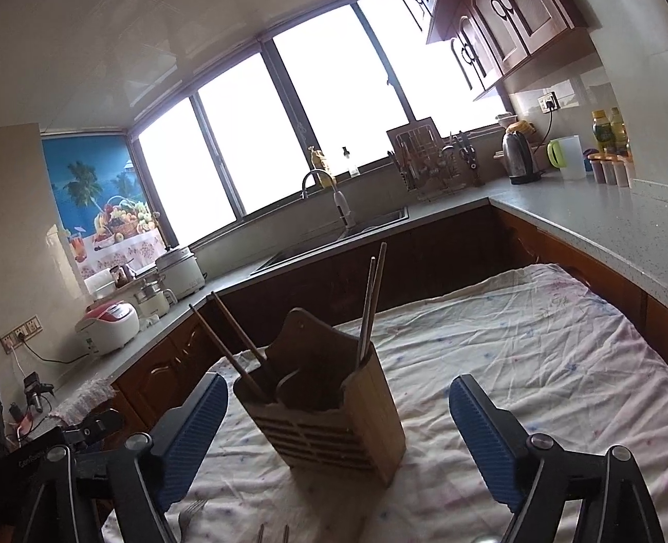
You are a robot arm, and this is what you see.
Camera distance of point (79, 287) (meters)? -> ~1.332 m
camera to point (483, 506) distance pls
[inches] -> ~7.8 in
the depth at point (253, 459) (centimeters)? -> ~37.3 cm
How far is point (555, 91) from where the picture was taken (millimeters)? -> ~1026 mm
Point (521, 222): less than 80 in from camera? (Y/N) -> Y
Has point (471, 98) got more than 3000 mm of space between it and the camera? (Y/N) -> N
